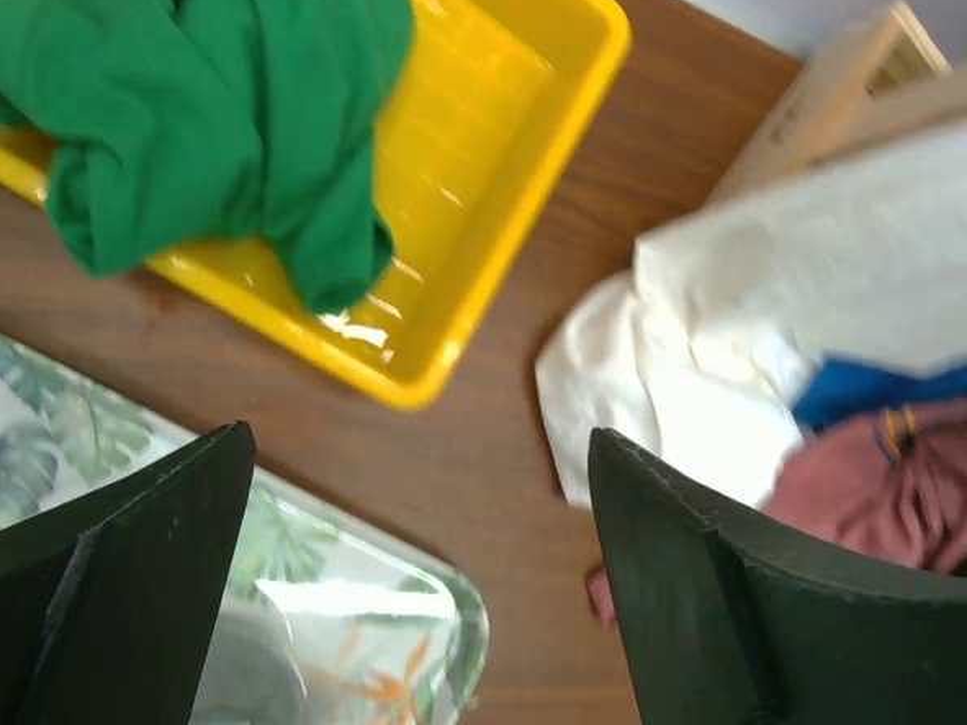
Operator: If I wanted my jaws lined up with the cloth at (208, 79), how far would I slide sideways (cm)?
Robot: left 8.2
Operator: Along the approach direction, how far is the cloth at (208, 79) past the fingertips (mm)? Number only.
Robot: 149
